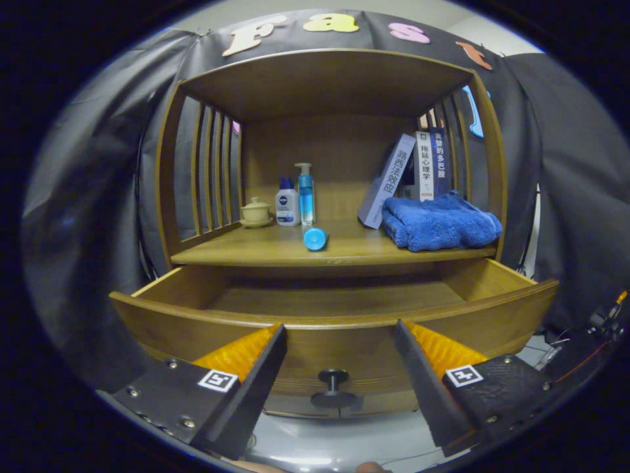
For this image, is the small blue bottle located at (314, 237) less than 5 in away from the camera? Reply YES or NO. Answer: NO
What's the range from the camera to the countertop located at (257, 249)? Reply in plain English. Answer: The distance between the lens and the countertop located at (257, 249) is 348 mm.
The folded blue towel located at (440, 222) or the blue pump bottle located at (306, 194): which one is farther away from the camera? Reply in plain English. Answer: Of the folded blue towel located at (440, 222) and the blue pump bottle located at (306, 194), the one with the larger depth is the blue pump bottle.
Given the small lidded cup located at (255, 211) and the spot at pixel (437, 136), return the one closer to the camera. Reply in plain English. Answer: Of the small lidded cup located at (255, 211) and the spot at pixel (437, 136), the one in front from the camera's view is the spot at pixel (437, 136).
